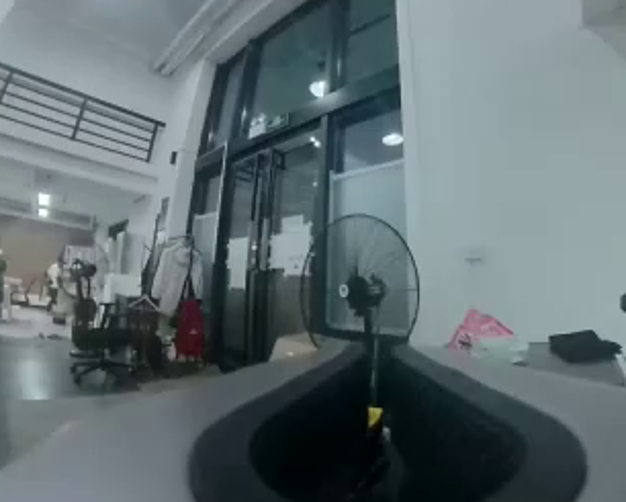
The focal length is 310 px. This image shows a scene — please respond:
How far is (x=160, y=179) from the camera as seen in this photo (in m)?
4.783

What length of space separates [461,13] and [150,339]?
418.1cm

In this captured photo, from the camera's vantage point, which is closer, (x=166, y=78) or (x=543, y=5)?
(x=543, y=5)

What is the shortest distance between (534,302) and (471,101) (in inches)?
44.66

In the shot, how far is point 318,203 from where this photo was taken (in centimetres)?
259.3

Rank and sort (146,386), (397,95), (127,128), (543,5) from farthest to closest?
(127,128) → (146,386) → (397,95) → (543,5)

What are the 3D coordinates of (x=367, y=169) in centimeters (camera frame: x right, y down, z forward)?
(41.9, -64.8, 235.9)

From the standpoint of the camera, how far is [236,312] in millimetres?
3432

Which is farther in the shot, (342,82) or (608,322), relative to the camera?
(342,82)

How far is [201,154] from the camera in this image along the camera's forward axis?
4523 mm

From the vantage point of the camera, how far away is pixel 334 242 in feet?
8.124

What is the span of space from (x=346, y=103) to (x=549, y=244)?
1963mm

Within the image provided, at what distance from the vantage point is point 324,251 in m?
2.530

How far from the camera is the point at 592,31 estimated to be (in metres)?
0.920

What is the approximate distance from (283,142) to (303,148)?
29.9 centimetres

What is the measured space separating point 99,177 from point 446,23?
16.961 feet

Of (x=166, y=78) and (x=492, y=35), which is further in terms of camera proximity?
(x=166, y=78)

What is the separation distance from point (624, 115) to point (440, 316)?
4.514 ft

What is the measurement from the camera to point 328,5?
2.990 m

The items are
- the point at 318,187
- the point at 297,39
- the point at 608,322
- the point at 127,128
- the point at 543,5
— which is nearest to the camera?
the point at 608,322

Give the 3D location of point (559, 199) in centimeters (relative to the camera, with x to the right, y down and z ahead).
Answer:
(112.6, -20.1, 112.3)

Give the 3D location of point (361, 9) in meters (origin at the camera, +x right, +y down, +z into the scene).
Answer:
(0.418, -2.608, 2.699)

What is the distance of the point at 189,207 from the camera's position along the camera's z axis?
14.697 feet
